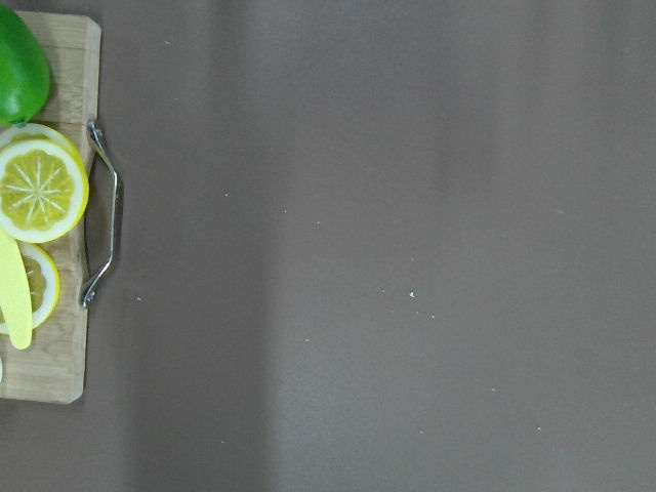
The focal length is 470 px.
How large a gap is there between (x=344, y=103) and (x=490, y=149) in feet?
0.319

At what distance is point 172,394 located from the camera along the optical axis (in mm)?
314

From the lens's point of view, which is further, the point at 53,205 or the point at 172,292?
the point at 172,292

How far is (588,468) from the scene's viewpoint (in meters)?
0.315

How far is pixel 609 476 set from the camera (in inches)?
12.42

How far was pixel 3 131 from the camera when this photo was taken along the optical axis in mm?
285

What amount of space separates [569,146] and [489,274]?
0.096 m

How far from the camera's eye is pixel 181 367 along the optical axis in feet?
1.025

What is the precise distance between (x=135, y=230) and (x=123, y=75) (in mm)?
99

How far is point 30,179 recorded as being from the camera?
27.3cm

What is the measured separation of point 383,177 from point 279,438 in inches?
7.28

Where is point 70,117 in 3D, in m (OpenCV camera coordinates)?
(-0.157, -0.077, 0.286)

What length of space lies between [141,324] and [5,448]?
0.418 ft

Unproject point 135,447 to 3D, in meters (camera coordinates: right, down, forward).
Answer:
(-0.129, 0.136, 0.316)

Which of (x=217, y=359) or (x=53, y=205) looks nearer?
(x=53, y=205)

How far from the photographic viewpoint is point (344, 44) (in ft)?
0.980

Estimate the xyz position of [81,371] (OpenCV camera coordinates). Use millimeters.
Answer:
(-160, 82, 306)

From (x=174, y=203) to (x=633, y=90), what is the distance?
0.301 metres

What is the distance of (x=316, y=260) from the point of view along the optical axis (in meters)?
0.307

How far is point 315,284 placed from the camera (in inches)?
12.14
